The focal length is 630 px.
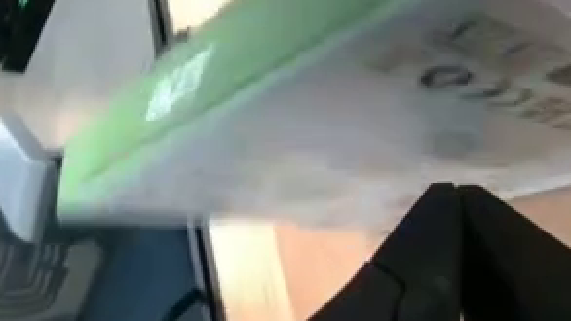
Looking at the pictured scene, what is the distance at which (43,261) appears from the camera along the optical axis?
1281mm

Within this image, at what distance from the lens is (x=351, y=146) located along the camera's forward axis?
10.3 cm

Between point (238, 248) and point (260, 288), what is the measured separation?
0.071 feet

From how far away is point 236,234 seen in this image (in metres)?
0.256

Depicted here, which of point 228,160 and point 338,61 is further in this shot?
point 228,160

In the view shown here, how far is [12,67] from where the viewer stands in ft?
2.013

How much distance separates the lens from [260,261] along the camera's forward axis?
0.239 meters

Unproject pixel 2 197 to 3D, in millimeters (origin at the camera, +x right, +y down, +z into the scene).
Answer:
(-351, 43, 878)

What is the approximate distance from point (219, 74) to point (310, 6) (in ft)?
0.070

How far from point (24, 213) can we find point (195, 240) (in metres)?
0.585

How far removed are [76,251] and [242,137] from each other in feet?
4.176

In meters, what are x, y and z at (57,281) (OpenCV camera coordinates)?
(-0.423, 0.225, 1.315)

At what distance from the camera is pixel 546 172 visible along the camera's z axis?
0.122 m

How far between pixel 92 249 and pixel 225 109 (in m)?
1.282

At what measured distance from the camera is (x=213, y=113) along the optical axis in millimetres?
91

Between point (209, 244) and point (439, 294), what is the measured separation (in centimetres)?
21.3

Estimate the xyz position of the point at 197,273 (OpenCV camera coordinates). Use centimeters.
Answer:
(-3.5, 4.7, 28.1)

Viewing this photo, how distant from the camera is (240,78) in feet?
0.278

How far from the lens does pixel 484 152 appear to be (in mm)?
108
